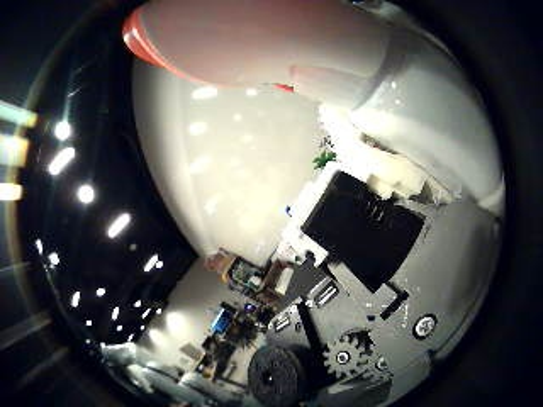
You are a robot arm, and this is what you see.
In this image, the depth of the spot at pixel (167, 189) is roughly 2.2 m.
The estimated distance from the spot at pixel (207, 150) to the spot at pixel (257, 260) is 1.8 m.
The depth of the spot at pixel (257, 260) is 2.1 m.
Of the two, the spot at pixel (270, 99) and the spot at pixel (207, 150), the one nearest the camera is the spot at pixel (270, 99).
The z-distance from the camera to the spot at pixel (156, 238) is 3.2 m.
The actual distance between the spot at pixel (270, 99) and the spot at pixel (238, 234) is close to 1.7 m.
The spot at pixel (238, 234) has a depth from the camera of 1.8 m.
